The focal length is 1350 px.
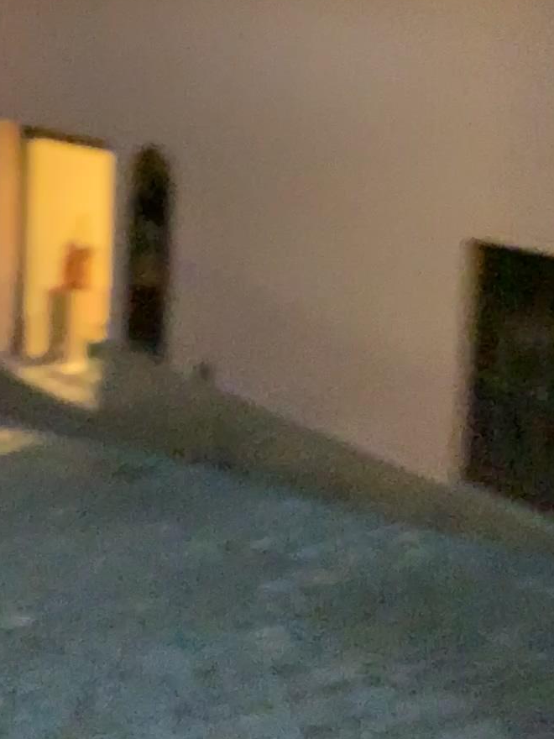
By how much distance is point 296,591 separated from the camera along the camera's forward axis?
14.5 ft

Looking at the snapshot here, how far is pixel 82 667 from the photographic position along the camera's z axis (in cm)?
384

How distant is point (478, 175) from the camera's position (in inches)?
190

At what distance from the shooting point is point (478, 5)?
4.71 metres

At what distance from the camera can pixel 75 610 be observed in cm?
432

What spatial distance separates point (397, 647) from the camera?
12.7 ft

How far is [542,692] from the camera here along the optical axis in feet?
11.5
